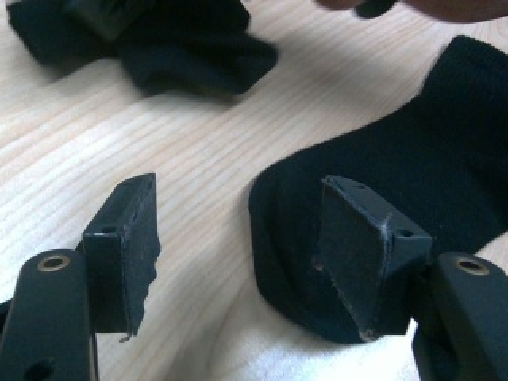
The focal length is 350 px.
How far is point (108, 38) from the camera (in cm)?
16.4
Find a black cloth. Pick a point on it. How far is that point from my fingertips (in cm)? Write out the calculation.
Where the fingertips would meet: at (237, 213), depth ≈ 11.4 cm
Black cloth: at (186, 50), depth ≈ 17.4 cm
Forward = object depth − fingertip depth = 17.4 − 11.4 = 6.0 cm
Right of the fingertips ≈ -2.1 cm
Down from the fingertips ≈ -7.9 cm
Straight-line distance = √(forward² + right² + down²) = √(6.0² + (-2.1)² + (-7.9)²) = 10.1 cm
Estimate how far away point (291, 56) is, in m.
0.21
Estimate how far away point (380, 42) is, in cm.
24.4
